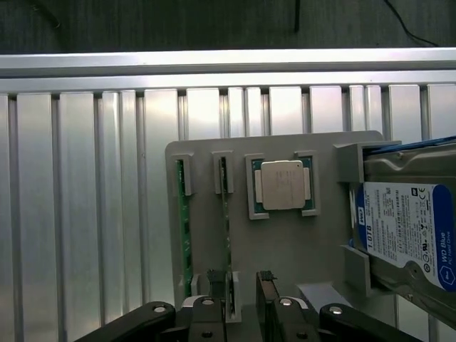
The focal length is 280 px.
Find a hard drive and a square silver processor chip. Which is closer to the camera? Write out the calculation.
Hard drive: at (402, 206), depth ≈ 18.5 cm
Square silver processor chip: at (282, 177), depth ≈ 24.8 cm
Compare the depths: 18.5 < 24.8
Answer: hard drive
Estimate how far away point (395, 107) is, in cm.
27.6
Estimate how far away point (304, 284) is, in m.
0.26
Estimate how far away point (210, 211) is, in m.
0.26
